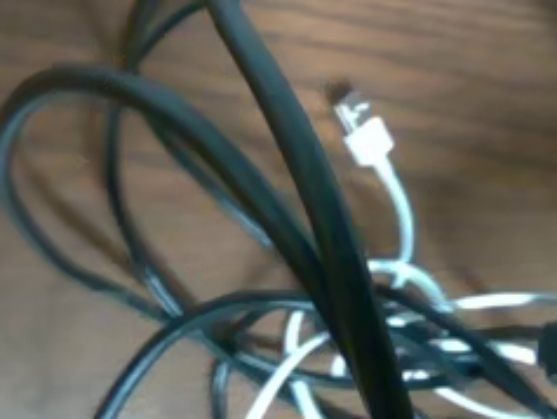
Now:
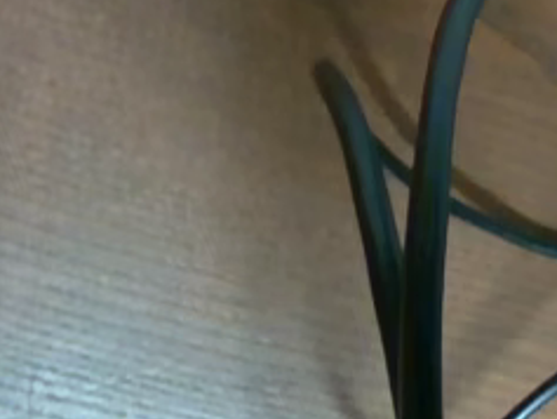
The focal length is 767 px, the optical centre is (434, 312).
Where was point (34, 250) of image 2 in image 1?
out of view
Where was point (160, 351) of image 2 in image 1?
out of view
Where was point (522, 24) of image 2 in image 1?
out of view
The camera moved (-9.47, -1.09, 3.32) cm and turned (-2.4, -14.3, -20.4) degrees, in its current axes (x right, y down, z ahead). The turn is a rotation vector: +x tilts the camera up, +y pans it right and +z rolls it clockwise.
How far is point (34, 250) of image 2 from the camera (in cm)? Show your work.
Same point in image 1: out of view, so can't triangulate
Depth ≈ 19.1 cm
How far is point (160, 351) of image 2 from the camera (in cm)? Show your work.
Same point in image 1: out of view, so can't triangulate
Depth ≈ 20.2 cm
